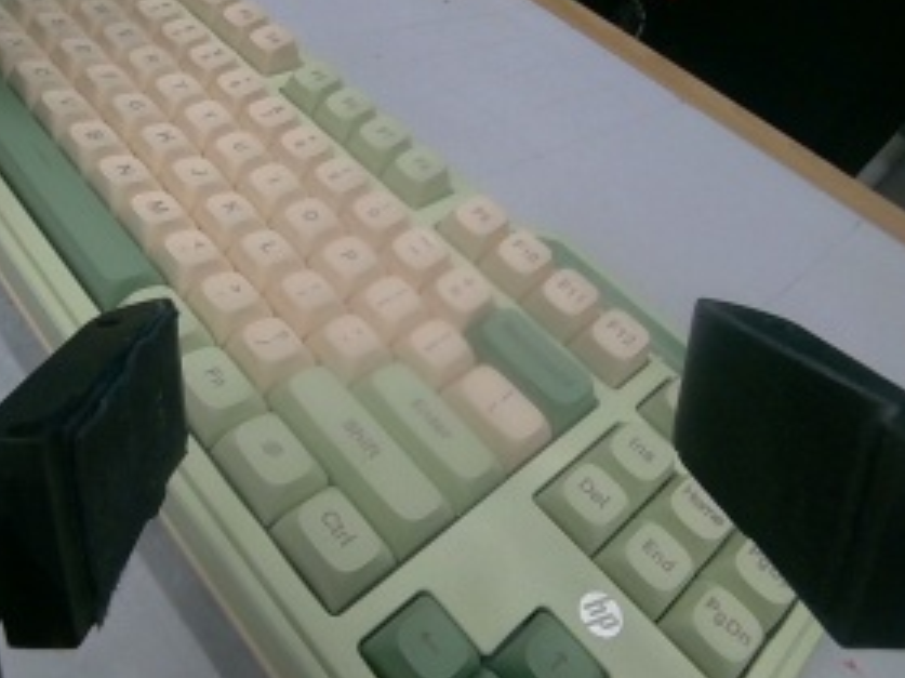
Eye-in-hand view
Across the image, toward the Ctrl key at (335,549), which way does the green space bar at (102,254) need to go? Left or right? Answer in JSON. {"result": "right"}
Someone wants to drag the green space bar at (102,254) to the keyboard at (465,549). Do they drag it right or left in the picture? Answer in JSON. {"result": "right"}
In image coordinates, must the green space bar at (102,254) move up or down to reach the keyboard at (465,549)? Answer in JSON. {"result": "down"}
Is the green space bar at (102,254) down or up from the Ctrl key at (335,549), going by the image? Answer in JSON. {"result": "up"}
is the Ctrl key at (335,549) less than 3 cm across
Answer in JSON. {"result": true}
